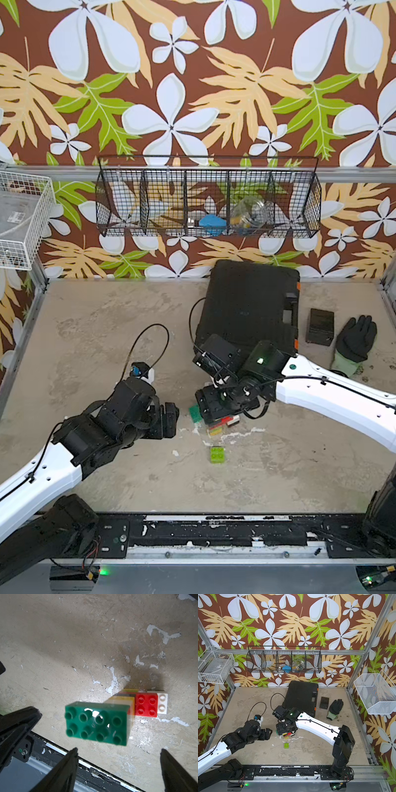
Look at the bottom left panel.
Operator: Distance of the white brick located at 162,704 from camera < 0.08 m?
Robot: No.
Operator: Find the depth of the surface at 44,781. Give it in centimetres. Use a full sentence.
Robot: The surface at 44,781 appears at a camera distance of 6.9 cm.
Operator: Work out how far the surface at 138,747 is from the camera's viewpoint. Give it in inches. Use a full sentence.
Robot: The surface at 138,747 appears at a camera distance of 9.5 in.
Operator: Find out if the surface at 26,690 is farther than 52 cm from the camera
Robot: No.
